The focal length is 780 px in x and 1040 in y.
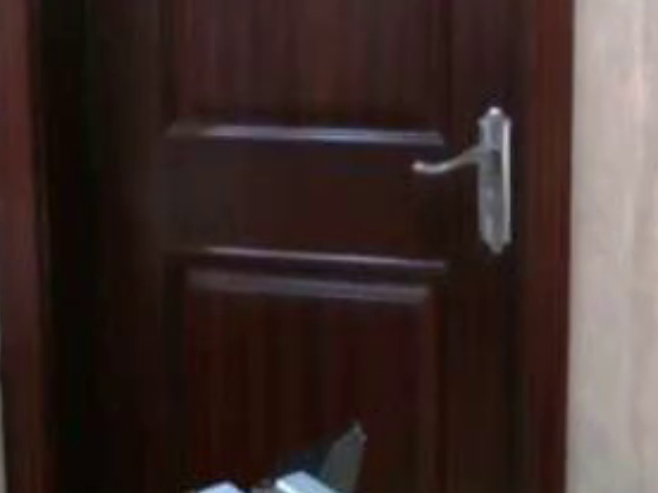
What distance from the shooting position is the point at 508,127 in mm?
993

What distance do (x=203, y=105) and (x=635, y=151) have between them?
24.47 inches

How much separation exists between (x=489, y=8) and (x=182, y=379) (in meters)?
0.617

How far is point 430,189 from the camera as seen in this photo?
1.054m

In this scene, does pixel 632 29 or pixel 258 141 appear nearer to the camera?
pixel 632 29

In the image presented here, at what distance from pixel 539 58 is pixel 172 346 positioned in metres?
0.652

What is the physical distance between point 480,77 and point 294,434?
1.560 ft

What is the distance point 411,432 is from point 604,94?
453mm

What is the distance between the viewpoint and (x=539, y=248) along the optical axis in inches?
35.41

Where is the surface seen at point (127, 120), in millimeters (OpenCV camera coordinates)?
(-283, -141, 1228)

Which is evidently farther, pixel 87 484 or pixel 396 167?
pixel 87 484

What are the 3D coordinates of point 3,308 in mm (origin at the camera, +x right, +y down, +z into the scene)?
(-432, 61, 1202)

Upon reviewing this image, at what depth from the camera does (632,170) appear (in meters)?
0.862

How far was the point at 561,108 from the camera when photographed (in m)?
0.871

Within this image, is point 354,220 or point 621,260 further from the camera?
point 354,220

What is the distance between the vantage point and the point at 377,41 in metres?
1.064

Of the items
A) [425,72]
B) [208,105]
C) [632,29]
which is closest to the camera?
[632,29]

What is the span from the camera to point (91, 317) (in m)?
1.271

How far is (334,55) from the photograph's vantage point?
1092 mm

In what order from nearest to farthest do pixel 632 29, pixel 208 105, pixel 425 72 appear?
pixel 632 29
pixel 425 72
pixel 208 105

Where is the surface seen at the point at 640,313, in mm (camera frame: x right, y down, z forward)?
(369, 62, 877)

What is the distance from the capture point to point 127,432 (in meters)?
1.287

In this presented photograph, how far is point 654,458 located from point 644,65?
35.7cm
